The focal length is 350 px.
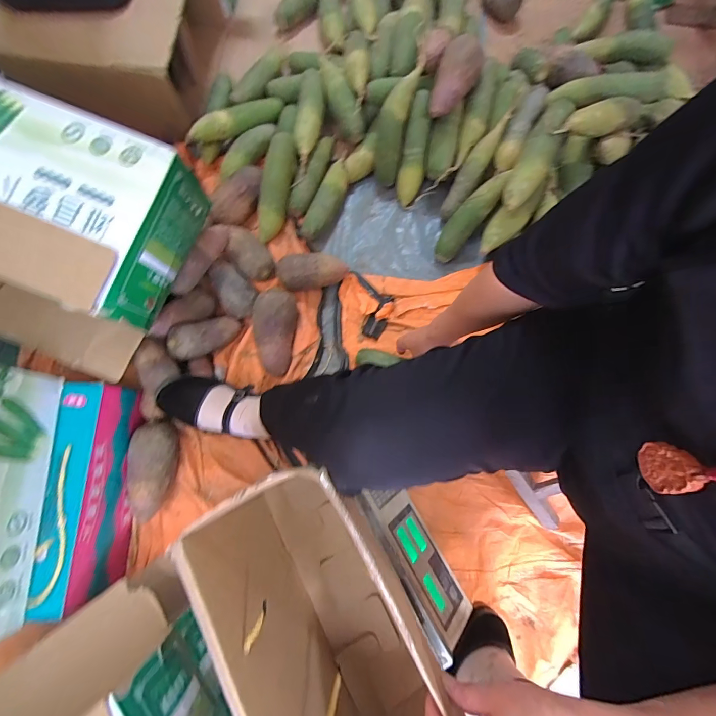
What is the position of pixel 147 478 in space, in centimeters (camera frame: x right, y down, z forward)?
(-35.7, 20.5, 60.0)

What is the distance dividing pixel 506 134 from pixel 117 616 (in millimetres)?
1039

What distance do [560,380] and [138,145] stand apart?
2.039ft

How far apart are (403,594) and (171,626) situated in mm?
331

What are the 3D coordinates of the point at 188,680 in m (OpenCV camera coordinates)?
(-0.214, 0.406, 0.444)

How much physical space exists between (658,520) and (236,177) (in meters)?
0.841

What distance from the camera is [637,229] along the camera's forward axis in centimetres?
22.7

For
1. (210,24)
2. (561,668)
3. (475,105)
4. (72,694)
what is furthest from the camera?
(210,24)

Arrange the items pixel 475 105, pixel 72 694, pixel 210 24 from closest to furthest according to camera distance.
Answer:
pixel 72 694
pixel 475 105
pixel 210 24

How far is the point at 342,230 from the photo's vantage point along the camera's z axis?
809mm

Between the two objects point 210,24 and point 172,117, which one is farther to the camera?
point 210,24

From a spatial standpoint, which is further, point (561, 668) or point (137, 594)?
point (561, 668)

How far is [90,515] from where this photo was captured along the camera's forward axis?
1.802 ft

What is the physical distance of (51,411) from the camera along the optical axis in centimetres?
54.4

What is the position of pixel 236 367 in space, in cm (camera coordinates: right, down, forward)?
(-24.6, 1.9, 71.6)

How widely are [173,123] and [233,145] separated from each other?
0.132 metres

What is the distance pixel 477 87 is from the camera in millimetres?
708

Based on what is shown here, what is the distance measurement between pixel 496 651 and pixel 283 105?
113.8 cm

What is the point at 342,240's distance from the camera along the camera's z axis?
2.597 ft

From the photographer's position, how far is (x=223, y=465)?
2.190ft

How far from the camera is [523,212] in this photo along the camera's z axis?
2.312ft

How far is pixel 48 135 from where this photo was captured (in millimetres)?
500

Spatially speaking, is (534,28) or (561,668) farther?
(534,28)
